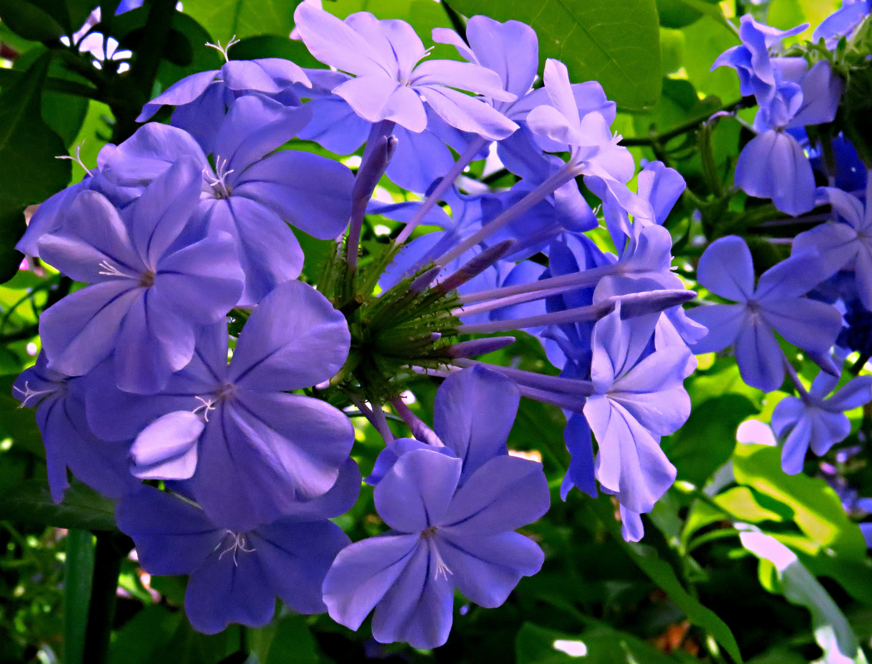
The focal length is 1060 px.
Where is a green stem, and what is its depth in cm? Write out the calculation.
Pixel: (684, 126)
Edge pixels: (618, 144), (753, 100)
Size in the image = √((753 − 618)² + (144 − 100)²) = 142 px
Physical size ≈ 2.3 cm
Depth = focal length × physical size ÷ size in the image = 1060 × 2.3 ÷ 142 = 17.2 cm
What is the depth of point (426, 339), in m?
0.114
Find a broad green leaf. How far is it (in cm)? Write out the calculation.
Pixel: (668, 581)
Edge pixels: (589, 501), (741, 660)
Size in the image = √((741 − 589)² + (660 − 501)²) = 220 px
Physical size ≈ 3.1 cm
Depth = focal length × physical size ÷ size in the image = 1060 × 3.1 ÷ 220 = 14.9 cm
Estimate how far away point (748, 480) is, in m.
0.208
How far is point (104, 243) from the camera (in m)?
0.098
